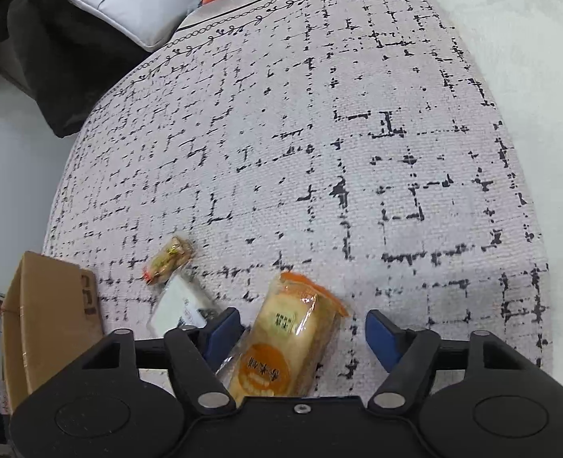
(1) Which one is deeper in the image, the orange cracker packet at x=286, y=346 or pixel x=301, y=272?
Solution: pixel x=301, y=272
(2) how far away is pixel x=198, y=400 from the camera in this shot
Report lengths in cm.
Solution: about 5.5 cm
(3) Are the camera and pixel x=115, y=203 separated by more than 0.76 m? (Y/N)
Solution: N
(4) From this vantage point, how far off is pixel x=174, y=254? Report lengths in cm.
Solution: about 21.3 cm
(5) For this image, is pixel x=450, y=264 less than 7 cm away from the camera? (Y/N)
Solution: N
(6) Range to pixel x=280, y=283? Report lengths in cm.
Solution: about 13.7 cm
